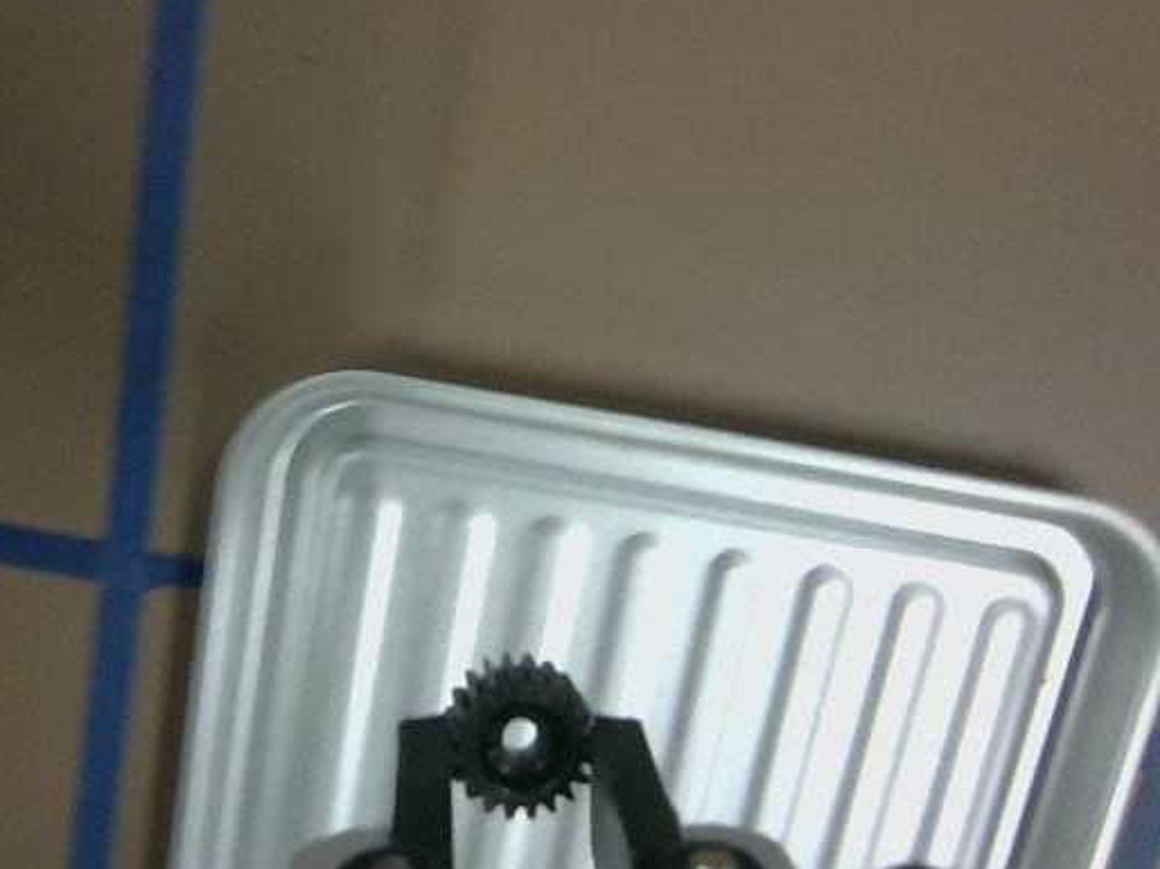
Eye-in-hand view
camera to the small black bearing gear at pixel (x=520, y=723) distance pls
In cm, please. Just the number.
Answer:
15.7
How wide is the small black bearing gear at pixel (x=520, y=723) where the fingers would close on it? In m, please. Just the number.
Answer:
0.020
